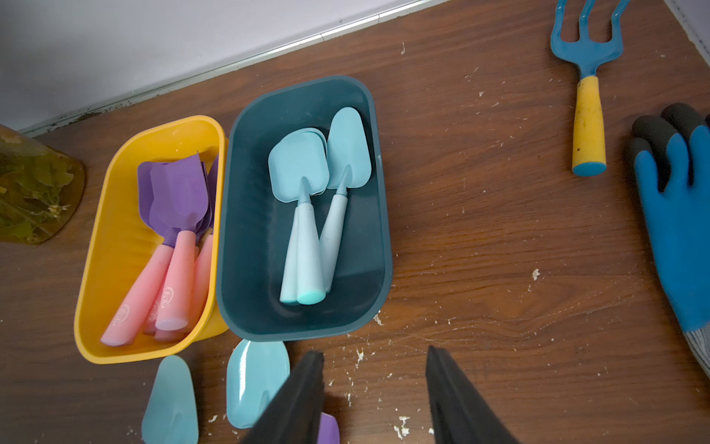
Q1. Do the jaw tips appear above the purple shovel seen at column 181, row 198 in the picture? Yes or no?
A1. No.

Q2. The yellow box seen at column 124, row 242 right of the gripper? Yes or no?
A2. no

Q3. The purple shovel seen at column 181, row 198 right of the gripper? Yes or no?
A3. no

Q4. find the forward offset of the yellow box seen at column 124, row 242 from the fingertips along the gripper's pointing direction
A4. In the gripper's forward direction, the gap from the tips to the yellow box seen at column 124, row 242 measures 20.6 centimeters.

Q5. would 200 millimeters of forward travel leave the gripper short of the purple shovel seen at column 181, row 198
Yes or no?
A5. yes

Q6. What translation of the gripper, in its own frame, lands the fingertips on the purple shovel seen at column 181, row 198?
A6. The fingertips will meet the purple shovel seen at column 181, row 198 after a gripper-frame move of 24.5 centimeters to the left, 3.0 centimeters down and 23.9 centimeters forward.

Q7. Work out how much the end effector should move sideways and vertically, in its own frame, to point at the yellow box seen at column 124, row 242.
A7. To center the yellow box seen at column 124, row 242 on the tool axis, the gripper moves 30.9 centimeters to the left and 7.3 centimeters down.

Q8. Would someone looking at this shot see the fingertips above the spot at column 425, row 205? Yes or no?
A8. No.

